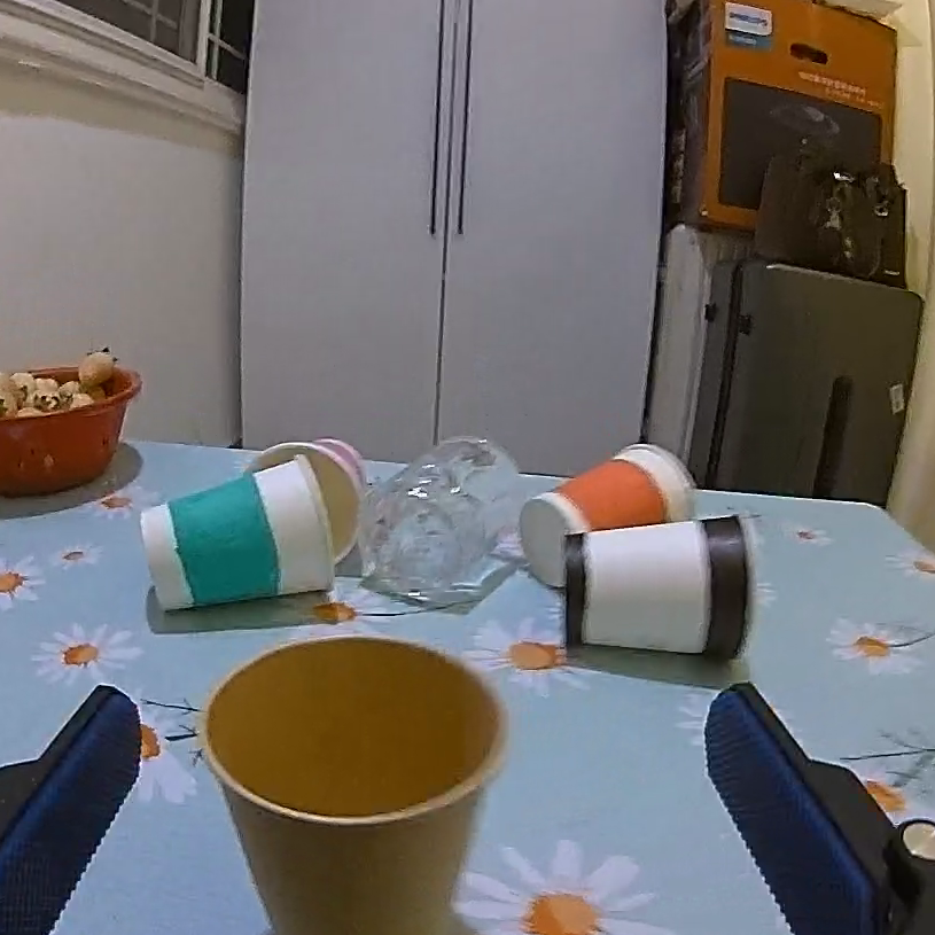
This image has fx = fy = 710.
- If only the right half of the picture were blacked out, would the teal-banded cup at (257, 532) be mostly blacked out too?
- No.
- If the tan paper cup at (353, 755) and the teal-banded cup at (257, 532) were towed in a line straight toward the camera, would the tan paper cup at (353, 755) be in front?
- Yes.
- Taking max over x of the image's centre point and the teal-banded cup at (257, 532), which would be picked, the object or the centre?
- The centre.
- If a depth cutoff kept only the closer of the teal-banded cup at (257, 532) and the tan paper cup at (353, 755), would the teal-banded cup at (257, 532) be cut out?
- Yes.
